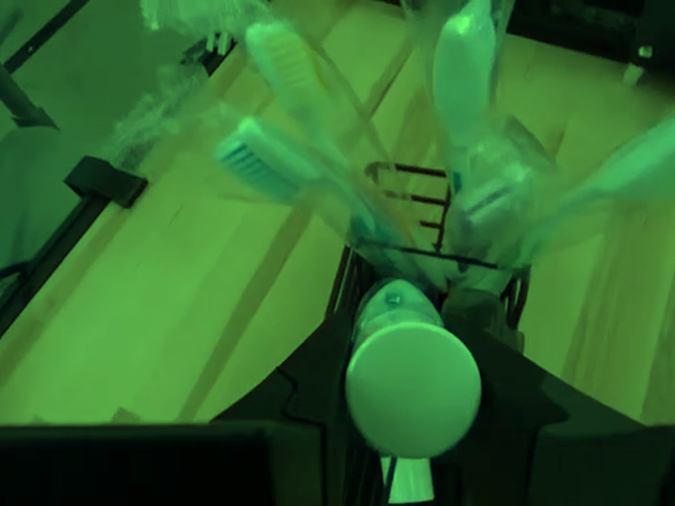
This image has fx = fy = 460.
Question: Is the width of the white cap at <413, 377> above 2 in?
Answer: nope

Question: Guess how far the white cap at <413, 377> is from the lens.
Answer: ~2.9 in

